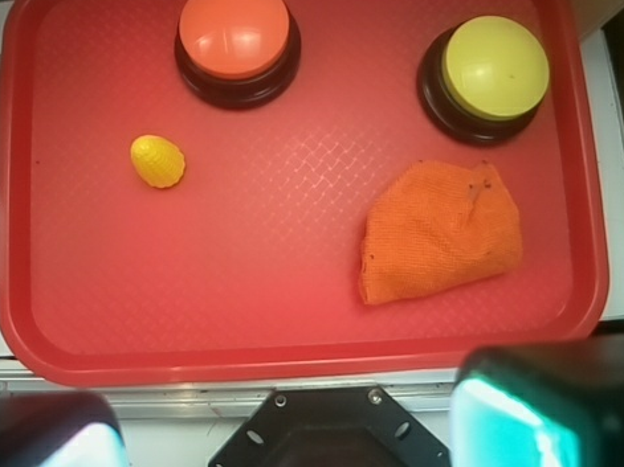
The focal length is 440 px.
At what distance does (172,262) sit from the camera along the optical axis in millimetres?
285

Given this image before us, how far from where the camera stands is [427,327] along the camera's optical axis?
0.29m

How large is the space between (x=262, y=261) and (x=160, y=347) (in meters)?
0.09

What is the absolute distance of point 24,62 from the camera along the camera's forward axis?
291mm

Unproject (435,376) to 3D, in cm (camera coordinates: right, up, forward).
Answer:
(8.1, -9.4, 28.4)

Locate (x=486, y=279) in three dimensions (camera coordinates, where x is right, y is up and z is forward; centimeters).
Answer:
(11.8, -3.1, 29.6)

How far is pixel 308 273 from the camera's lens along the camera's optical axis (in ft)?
0.95

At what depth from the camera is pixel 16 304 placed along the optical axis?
264 millimetres

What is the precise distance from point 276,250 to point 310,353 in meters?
0.07

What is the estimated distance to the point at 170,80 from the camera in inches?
11.90

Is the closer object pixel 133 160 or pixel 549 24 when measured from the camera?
pixel 133 160

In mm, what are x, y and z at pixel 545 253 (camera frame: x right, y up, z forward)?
(161, -13, 302)

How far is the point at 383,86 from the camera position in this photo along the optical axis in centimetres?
31.1

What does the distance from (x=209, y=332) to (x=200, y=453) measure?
0.08 metres

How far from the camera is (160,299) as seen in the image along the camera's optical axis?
11.07 inches

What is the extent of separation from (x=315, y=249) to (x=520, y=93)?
161 mm

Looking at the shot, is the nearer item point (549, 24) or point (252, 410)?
point (252, 410)

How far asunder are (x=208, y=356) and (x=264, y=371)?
0.04 m

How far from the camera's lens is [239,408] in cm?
27.5

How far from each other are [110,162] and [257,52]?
0.12 metres
